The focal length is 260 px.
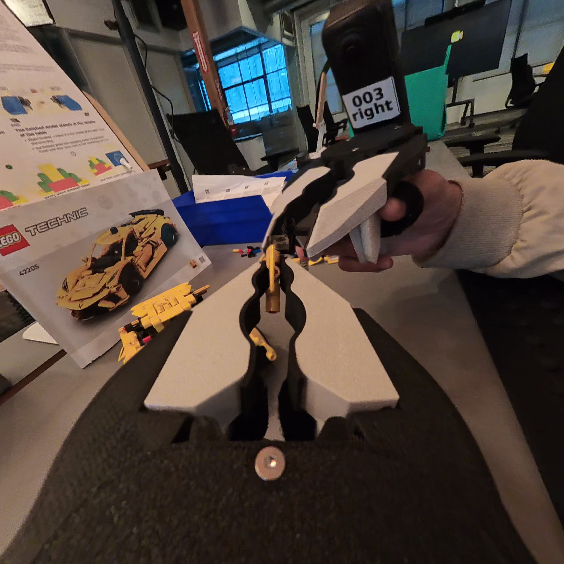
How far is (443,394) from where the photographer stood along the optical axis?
6.8 cm

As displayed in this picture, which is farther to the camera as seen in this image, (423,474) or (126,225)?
(126,225)

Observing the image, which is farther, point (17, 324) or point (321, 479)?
point (17, 324)

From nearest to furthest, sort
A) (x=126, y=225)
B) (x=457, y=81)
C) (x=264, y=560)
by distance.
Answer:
(x=264, y=560)
(x=126, y=225)
(x=457, y=81)

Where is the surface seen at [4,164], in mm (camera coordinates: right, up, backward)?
(-349, 147, -316)

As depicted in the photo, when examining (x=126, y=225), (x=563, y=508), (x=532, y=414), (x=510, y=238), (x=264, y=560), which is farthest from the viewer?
(x=126, y=225)

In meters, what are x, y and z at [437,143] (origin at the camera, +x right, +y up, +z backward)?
(0.645, 0.572, -1.094)

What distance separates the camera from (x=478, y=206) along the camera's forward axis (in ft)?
0.763

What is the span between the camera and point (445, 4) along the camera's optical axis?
15.472 feet

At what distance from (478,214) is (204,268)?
42.3 centimetres

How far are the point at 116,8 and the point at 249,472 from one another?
899 mm

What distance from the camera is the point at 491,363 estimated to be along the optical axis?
0.222 meters

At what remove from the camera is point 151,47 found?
4.353 metres

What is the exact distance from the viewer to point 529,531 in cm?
13.7

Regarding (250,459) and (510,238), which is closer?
(250,459)

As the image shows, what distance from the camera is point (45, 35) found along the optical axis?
3123 millimetres

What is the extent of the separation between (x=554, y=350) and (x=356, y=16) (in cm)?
27.1

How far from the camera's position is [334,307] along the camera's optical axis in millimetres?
97

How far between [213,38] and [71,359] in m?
6.217

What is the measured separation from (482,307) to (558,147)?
1004mm

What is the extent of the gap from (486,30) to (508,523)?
6.777 m

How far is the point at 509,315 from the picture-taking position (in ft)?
0.776

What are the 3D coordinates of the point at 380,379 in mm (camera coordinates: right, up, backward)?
(27, -27, -71)
